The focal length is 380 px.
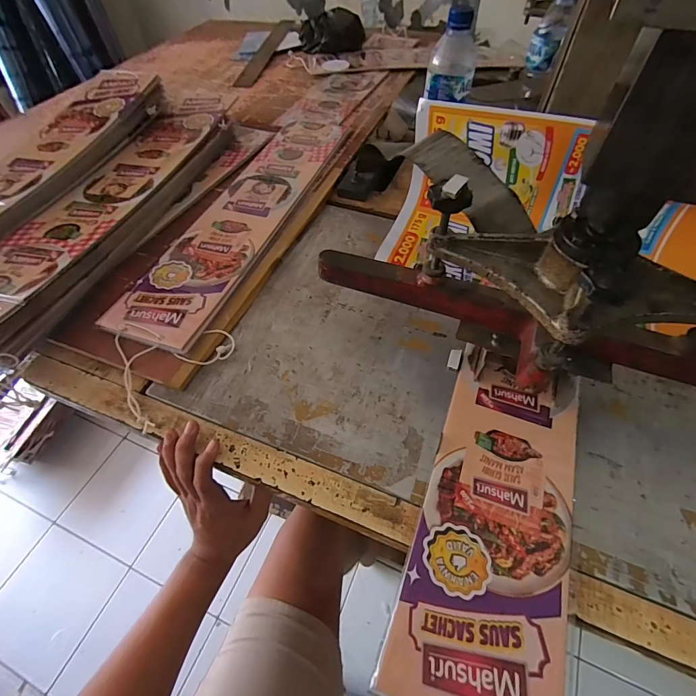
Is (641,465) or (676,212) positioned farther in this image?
(676,212)

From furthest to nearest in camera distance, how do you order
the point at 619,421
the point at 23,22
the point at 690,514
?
the point at 23,22, the point at 619,421, the point at 690,514

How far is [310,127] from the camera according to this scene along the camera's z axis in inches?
29.47

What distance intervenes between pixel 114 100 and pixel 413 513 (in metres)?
0.814

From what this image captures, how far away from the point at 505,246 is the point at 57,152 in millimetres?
675

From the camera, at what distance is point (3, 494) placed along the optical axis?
129.6cm

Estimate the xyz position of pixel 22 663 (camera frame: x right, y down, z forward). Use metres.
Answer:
(-0.866, 0.841, 1.003)

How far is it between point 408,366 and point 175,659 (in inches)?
15.42

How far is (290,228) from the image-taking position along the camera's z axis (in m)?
0.575

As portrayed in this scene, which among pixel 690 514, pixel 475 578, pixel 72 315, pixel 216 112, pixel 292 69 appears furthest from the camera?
pixel 292 69

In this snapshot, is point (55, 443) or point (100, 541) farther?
point (55, 443)

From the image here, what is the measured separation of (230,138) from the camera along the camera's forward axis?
0.715 meters

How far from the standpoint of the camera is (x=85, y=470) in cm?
140.6

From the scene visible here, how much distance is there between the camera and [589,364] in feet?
1.258

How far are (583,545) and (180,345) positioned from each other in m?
0.446

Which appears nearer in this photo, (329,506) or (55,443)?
(329,506)

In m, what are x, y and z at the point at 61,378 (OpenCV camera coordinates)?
(-0.332, 0.035, 0.436)

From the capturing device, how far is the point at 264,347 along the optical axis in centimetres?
45.5

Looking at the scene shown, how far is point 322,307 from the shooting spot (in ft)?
1.622

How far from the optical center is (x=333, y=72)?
3.006ft

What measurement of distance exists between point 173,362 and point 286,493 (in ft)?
0.643

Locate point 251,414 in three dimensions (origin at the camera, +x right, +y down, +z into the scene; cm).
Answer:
(-10.3, 7.1, 40.2)

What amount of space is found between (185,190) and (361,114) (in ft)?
1.351
